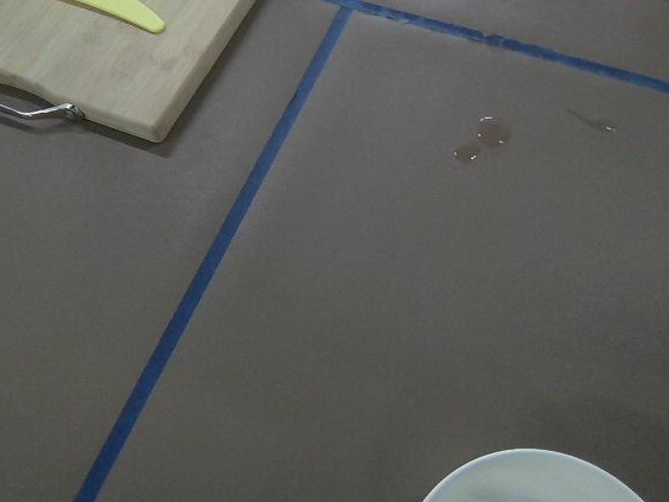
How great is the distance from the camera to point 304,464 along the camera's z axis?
27.7cm

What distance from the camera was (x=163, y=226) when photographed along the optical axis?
336 millimetres

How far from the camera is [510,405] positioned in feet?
0.94

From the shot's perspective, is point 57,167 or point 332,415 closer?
point 332,415

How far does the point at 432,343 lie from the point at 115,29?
12.03 inches

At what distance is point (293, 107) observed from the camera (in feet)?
1.22

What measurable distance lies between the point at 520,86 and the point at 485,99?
0.087 feet

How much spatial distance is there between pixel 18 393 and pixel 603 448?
308 millimetres

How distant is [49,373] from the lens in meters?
0.30

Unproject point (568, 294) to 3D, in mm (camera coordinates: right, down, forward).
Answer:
(131, 25, 314)

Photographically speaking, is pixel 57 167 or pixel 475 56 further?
pixel 475 56

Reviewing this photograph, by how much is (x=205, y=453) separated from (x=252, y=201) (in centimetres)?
15.0

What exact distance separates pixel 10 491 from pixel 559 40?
1.437 ft

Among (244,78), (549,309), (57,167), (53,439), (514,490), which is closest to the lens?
(514,490)

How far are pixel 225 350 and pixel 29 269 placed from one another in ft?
0.43

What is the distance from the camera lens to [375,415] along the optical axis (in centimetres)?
28.7

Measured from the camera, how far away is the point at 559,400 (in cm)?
28.9

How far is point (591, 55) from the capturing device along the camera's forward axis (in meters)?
0.39

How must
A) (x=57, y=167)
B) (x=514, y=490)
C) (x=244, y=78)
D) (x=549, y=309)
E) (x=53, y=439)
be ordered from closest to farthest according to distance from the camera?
(x=514, y=490) < (x=53, y=439) < (x=549, y=309) < (x=57, y=167) < (x=244, y=78)

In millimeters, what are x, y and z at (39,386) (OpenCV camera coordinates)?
(-161, 74, 294)

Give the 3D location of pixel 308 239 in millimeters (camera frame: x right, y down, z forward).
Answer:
(-15, -7, 330)

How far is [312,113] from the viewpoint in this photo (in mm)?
371
